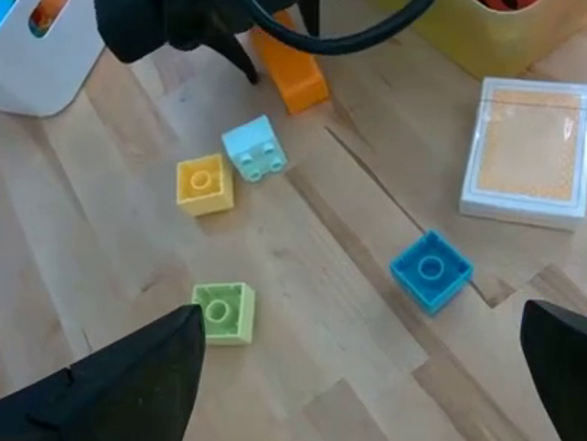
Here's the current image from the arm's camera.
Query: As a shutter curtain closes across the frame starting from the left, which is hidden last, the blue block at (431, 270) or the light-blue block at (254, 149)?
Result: The blue block.
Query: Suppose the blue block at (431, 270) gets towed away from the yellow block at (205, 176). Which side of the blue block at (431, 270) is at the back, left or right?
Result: Left.
